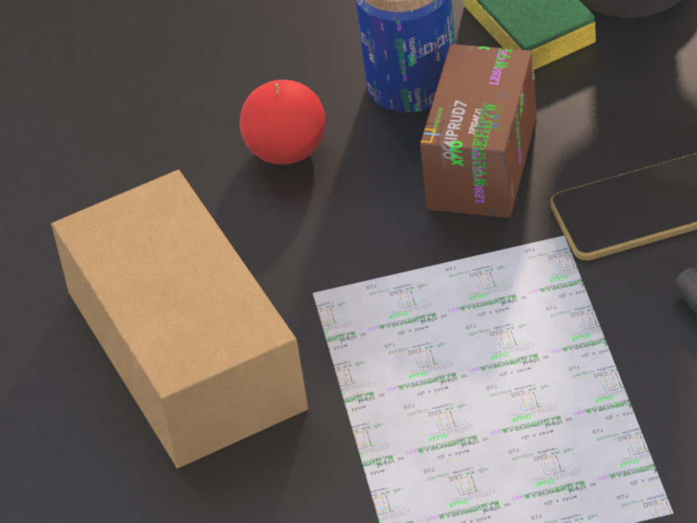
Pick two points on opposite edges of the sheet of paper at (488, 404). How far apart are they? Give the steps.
Actual size ≈ 21.0 cm
Edges: (356, 443), (615, 367)
Size in the image = √((615 − 356)² + (443 − 367)²) = 270 px
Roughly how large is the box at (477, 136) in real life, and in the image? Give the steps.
Actual size ≈ 14.1 cm
Edges: (470, 214), (486, 47)
Size in the image = √((486 − 470)² + (214 − 47)²) = 168 px
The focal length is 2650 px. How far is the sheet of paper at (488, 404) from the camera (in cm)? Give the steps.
Depth = focal length × actual size / size in the image = 2650 × 21.0 / 270 = 206.1 cm
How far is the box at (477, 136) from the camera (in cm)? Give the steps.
Depth = focal length × actual size / size in the image = 2650 × 14.1 / 168 = 222.4 cm
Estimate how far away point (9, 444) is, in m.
2.060
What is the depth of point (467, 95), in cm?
216.8
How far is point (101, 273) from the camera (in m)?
2.061
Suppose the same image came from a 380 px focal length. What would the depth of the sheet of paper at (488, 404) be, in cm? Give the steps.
Depth = focal length × actual size / size in the image = 380 × 21.0 / 270 = 29.6 cm
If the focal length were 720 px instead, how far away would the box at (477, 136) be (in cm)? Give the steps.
Depth = focal length × actual size / size in the image = 720 × 14.1 / 168 = 60.4 cm
